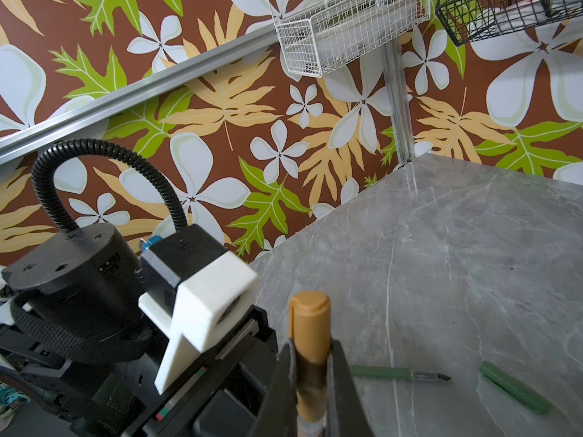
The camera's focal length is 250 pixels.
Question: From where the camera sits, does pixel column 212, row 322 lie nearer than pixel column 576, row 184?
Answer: yes

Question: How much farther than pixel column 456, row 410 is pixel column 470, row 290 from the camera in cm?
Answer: 8.9 centimetres

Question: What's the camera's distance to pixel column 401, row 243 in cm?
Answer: 47.0 centimetres

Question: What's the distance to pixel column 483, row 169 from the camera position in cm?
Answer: 53.3 centimetres

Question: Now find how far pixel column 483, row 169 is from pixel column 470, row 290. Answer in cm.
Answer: 32.8 centimetres

